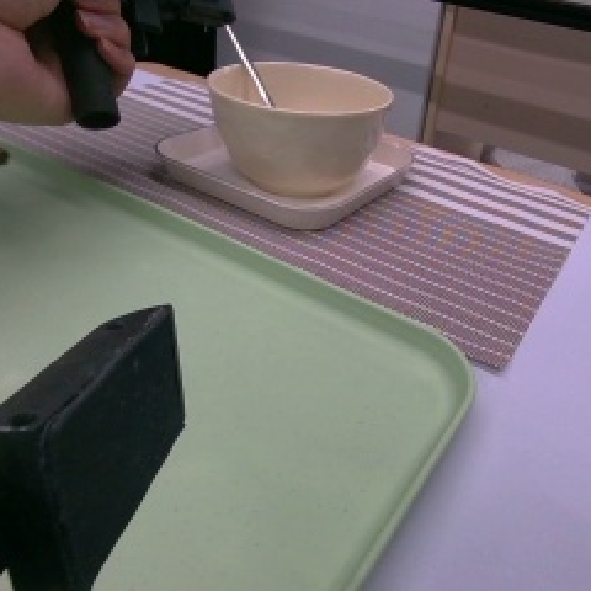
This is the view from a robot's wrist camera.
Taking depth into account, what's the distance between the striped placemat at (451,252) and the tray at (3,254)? 9.6 inches
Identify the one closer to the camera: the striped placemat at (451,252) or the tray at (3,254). the tray
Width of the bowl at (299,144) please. 4.1 inches
